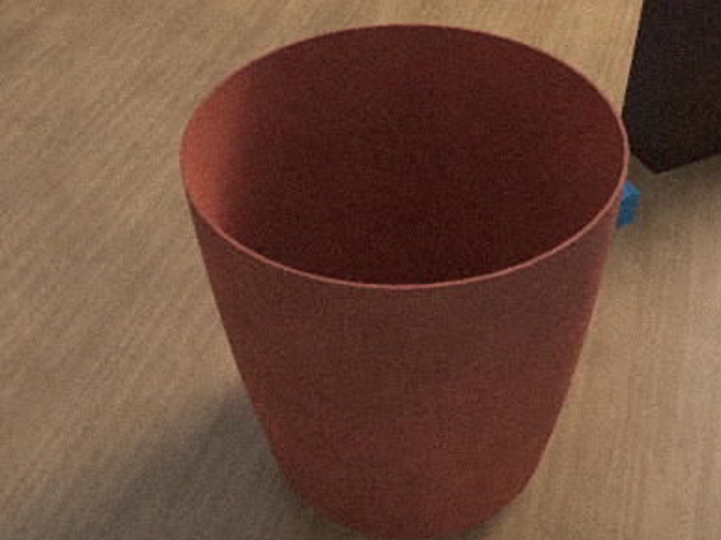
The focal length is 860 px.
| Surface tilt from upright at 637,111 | 0° |
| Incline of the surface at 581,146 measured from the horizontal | 89° |
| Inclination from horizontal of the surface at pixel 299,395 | 87° |
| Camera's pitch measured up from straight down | 46° |
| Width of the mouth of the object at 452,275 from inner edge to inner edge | 13.0 centimetres |
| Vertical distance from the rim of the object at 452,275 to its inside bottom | 13.4 centimetres |
